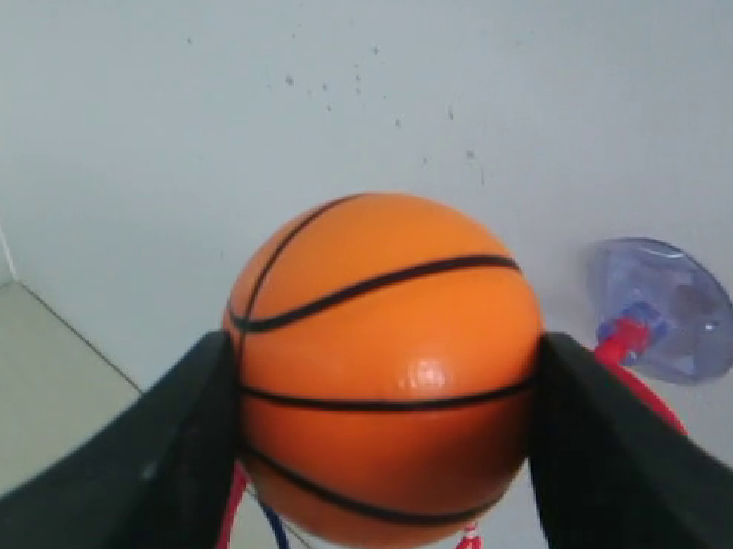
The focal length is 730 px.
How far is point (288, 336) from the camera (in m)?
0.102
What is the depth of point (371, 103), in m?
0.248
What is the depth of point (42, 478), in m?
0.075
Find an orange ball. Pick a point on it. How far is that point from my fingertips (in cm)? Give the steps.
Where the fingertips would meet: at (386, 384), depth ≈ 12.0 cm
Orange ball: at (383, 324), depth ≈ 9.9 cm
Forward = object depth − fingertip depth = 9.9 − 12.0 = -2.1 cm
Right of the fingertips ≈ 0.0 cm
Down from the fingertips ≈ -1.4 cm
Total distance = √(forward² + right² + down²) = √((-2.1)² + 0.0² + (-1.4)²) = 2.5 cm
